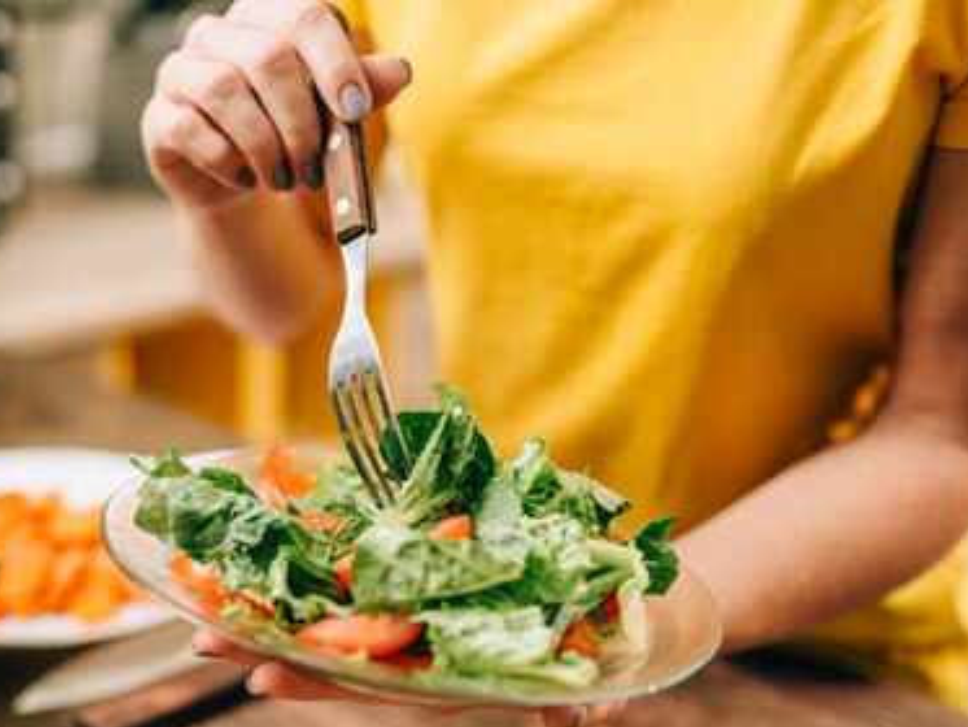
estimated 3D distance, the red tomato slice at [362, 634] to the metal fork at [356, 328]: 14.0 cm
3D dist the glass plate at [618, 671] to the spot at [278, 614]: 12.0 cm
farther item, the glass plate at [618, 671] vs the spot at [813, 512]: the spot at [813, 512]
camera depth of the red tomato slice at [362, 634]: 74.5 cm
